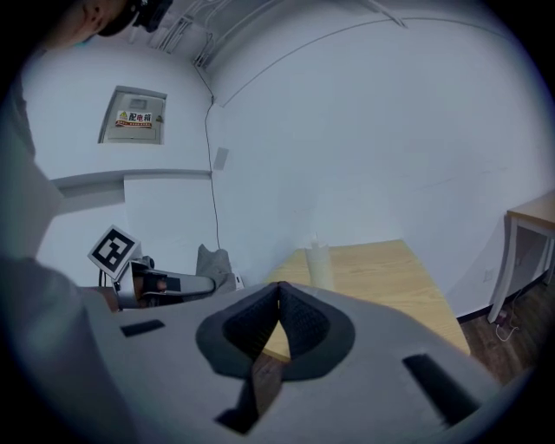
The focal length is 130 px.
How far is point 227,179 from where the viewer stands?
3.496ft

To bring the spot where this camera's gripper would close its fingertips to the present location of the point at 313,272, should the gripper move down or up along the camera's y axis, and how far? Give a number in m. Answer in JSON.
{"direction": "down", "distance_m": 0.074}

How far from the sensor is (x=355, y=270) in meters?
0.409

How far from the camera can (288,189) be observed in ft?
2.565

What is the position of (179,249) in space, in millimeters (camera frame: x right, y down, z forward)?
(-682, 213, 771)

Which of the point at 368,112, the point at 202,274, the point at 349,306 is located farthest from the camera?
the point at 368,112

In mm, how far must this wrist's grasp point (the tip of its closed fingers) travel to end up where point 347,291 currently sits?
340

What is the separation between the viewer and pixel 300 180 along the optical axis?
73.0 cm

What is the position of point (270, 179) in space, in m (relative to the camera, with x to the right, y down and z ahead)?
(-0.053, -0.262, 0.837)

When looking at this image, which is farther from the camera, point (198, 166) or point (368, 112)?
point (198, 166)

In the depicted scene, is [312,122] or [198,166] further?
[198,166]

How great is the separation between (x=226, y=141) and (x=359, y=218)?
1166 mm

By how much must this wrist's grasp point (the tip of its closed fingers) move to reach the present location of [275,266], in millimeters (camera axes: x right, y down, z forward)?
(-14, 308, 841)

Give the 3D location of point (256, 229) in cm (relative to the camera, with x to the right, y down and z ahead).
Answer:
(-16.6, 8.1, 98.0)

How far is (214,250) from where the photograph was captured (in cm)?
98.9

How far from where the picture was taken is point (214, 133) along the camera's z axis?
3.207 feet

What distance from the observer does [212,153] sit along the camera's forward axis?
3.235 ft

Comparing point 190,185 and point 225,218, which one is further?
point 225,218

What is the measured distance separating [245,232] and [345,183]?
0.808m

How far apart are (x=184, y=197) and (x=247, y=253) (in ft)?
2.236

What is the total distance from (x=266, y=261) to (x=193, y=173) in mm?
919

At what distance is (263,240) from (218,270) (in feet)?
2.508

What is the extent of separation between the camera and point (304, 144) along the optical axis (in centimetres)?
67.3

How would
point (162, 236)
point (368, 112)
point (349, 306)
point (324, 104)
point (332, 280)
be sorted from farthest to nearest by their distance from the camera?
point (162, 236) → point (324, 104) → point (368, 112) → point (332, 280) → point (349, 306)

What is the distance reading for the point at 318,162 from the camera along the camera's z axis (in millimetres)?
654

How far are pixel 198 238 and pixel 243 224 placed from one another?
1.220 ft

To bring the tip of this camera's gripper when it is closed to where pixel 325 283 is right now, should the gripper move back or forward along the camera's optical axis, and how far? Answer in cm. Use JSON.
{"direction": "forward", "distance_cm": 17.1}
